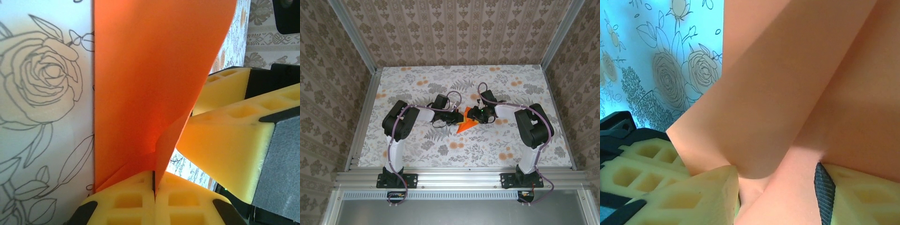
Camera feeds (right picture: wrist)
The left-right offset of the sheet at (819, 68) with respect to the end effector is 1.3 centimeters right.
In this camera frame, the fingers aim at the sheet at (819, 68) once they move up.
